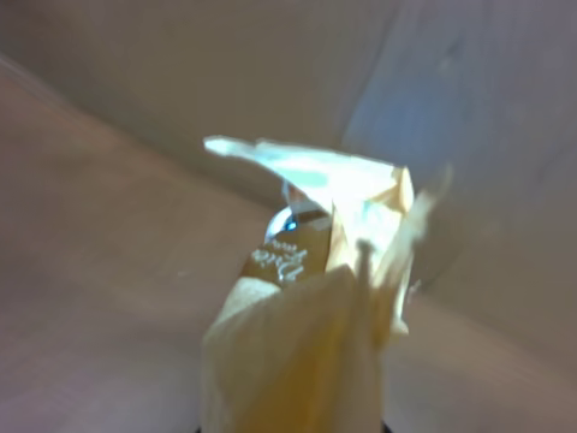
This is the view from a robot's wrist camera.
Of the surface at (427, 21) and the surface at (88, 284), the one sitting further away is the surface at (88, 284).
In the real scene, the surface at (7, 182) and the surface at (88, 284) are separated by 0.14 m, point to point.
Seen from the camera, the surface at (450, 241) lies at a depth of 0.34 m.
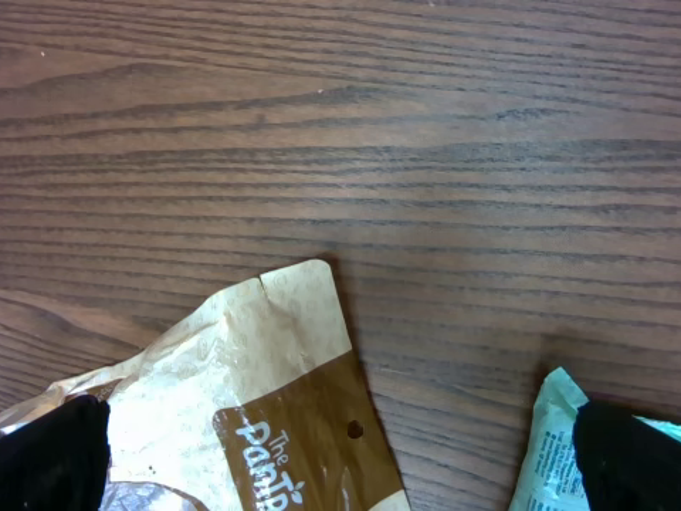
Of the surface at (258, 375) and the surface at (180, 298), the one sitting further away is the surface at (180, 298).
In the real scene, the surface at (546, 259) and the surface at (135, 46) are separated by 0.21 m, point to point.
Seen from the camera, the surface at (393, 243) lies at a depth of 0.20 m.
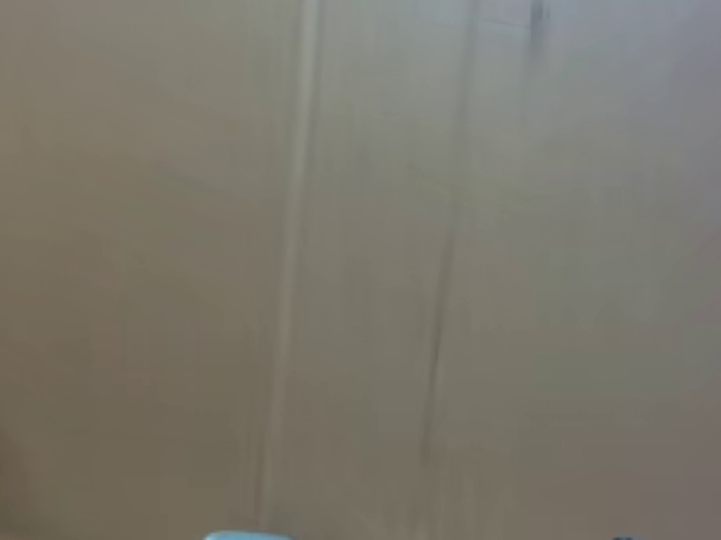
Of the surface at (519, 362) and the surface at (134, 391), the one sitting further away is the surface at (134, 391).
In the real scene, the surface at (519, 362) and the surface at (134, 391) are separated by 0.37 m, point to point.
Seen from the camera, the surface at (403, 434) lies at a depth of 0.66 m.
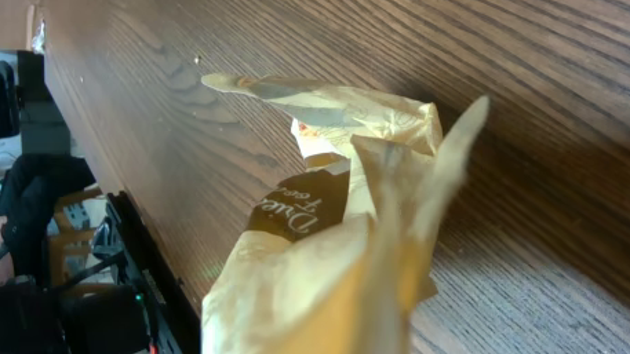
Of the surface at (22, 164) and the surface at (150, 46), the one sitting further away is the surface at (22, 164).
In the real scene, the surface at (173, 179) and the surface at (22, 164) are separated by 2.16 m, point to point.
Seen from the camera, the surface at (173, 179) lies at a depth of 0.42 m.
